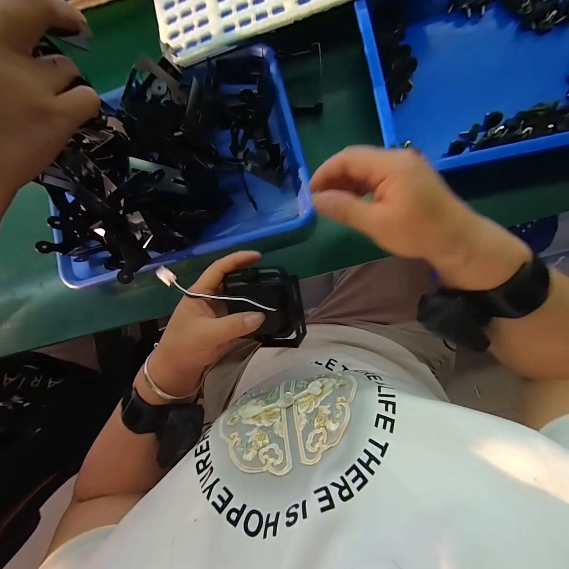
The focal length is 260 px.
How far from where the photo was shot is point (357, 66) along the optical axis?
12.37 inches

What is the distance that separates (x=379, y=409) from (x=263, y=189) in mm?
264

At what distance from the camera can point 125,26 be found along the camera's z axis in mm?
418

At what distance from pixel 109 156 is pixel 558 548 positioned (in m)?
0.423

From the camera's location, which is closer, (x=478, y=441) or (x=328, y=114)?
(x=478, y=441)

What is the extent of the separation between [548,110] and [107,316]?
0.576 m

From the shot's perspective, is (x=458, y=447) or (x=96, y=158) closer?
(x=458, y=447)

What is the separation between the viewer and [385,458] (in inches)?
7.17

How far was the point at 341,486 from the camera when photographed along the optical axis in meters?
0.175

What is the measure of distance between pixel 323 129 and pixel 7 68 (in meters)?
0.312

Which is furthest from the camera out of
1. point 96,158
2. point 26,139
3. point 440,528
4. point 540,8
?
point 540,8

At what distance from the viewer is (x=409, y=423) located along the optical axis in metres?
0.191

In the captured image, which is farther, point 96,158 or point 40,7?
point 96,158

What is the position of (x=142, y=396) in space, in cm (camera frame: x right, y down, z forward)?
(-14.0, 11.1, 25.5)

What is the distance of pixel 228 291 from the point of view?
9.75 inches

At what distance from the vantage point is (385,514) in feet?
0.511

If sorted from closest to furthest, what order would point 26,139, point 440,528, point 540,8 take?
point 440,528, point 26,139, point 540,8

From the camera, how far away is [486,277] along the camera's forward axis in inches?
7.41

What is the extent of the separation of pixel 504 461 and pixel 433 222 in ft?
0.498

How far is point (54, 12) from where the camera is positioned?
15.7 cm

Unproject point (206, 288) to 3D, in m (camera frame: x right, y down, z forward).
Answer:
(-0.074, 0.004, 0.246)

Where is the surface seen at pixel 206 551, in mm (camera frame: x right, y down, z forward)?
(-48, 164, 159)

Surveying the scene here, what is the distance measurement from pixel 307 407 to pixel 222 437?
79 mm
